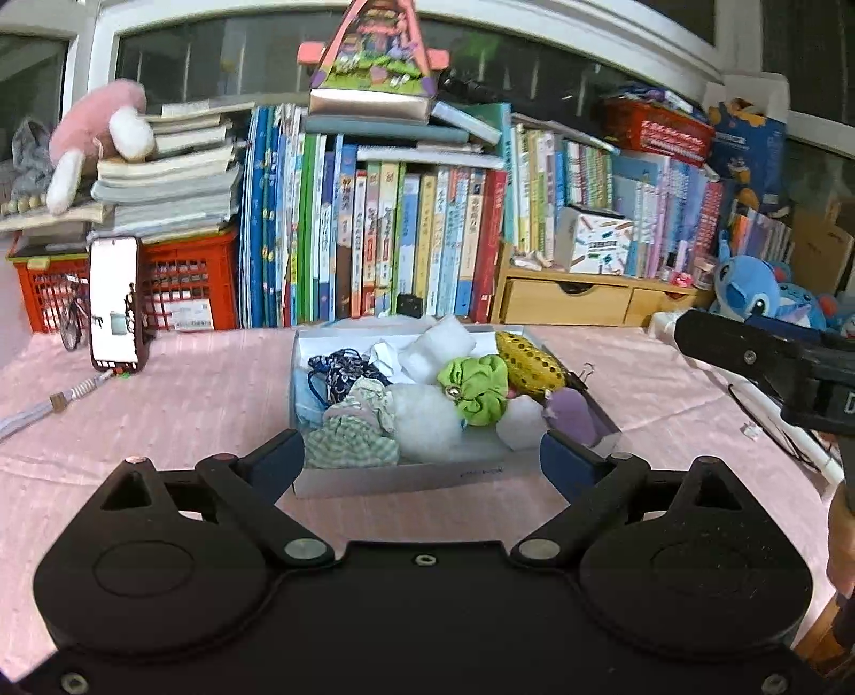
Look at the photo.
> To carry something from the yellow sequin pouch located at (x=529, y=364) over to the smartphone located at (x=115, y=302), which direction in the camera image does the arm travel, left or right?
left
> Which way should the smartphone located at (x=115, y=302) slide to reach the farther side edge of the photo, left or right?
right
